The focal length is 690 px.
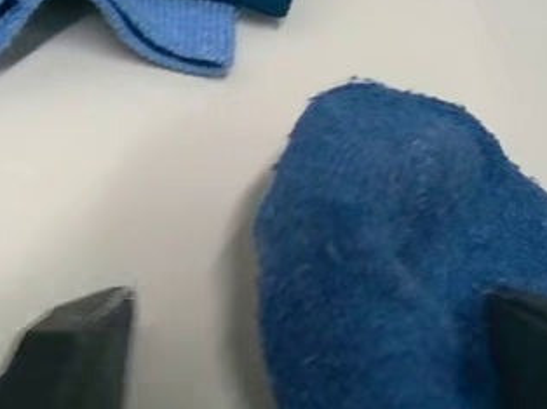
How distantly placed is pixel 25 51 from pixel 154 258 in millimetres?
57

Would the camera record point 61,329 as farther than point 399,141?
No

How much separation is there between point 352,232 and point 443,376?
20 mm

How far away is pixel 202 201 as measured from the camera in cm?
12.1

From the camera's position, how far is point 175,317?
10.4 cm

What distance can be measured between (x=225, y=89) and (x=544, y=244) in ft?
0.222

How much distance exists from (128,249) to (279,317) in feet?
0.117

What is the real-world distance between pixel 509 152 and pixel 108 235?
0.083 metres

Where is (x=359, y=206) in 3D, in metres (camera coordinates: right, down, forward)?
(0.011, 0.000, 0.087)

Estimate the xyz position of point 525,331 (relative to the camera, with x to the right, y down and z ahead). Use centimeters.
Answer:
(3.0, 1.5, 8.3)

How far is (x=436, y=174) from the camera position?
101 millimetres

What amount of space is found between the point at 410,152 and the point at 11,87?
7.8 centimetres

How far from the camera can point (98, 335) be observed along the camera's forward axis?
75 mm

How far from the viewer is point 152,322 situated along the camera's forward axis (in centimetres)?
10.3

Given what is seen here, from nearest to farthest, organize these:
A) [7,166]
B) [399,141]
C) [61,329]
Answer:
[61,329], [399,141], [7,166]

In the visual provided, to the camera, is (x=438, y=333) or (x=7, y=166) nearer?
(x=438, y=333)

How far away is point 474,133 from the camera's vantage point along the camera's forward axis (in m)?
0.114

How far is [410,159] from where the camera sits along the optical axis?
0.096 meters

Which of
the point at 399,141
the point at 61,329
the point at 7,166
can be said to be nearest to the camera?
the point at 61,329

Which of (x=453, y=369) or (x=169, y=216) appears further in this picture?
(x=169, y=216)

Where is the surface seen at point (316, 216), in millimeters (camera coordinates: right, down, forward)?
(5, 2, 87)

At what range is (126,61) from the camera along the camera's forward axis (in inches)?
5.57

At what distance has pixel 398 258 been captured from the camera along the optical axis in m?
0.087
